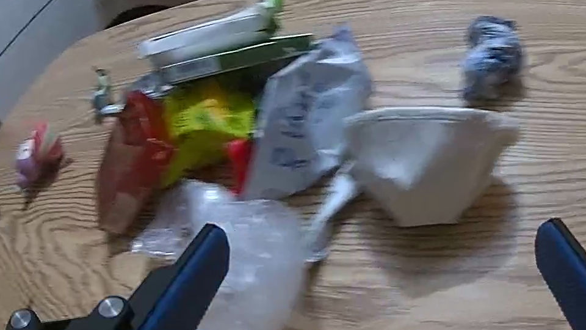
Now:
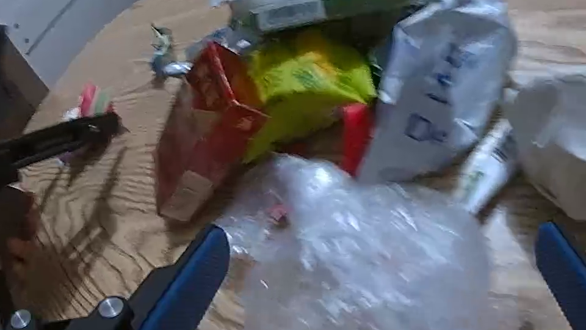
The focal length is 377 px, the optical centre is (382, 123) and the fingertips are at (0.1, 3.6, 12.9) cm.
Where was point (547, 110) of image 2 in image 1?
[363, 142]
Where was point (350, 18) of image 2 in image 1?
[240, 69]
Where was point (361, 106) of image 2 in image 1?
[243, 141]
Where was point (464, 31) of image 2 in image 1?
[322, 79]
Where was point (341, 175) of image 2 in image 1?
[228, 195]
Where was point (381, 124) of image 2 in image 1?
[256, 156]
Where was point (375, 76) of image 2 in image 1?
[256, 116]
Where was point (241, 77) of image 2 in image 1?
[158, 119]
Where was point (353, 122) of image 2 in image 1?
[237, 154]
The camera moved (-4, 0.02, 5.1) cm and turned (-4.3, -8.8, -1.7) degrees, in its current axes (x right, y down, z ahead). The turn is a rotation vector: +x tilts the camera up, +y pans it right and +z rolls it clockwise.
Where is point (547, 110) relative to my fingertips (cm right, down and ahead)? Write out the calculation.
In image 1: (363, 142)
Lens distortion: too large to triangulate
Estimated depth: about 12.4 cm
Right of the camera: about 5.8 cm
Down from the camera: about -0.4 cm
From the fingertips = (right, down, depth) - fingertips = (5.8, -0.4, 12.4) - (0.1, 3.6, 12.9) = (5.7, -4.0, -0.5) cm
Would closing now pinch that exact spot? no
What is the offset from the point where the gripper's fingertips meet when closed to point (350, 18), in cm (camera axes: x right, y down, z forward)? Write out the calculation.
In image 1: (240, 69)
Lens distortion: too large to triangulate
Estimated depth: about 19.7 cm
Right of the camera: about -1.7 cm
Down from the camera: about -5.7 cm
From the fingertips = (right, down, depth) - fingertips = (-1.7, -5.7, 19.7) - (0.1, 3.6, 12.9) = (-1.8, -9.3, 6.8) cm
Would closing now pinch that exact spot? no
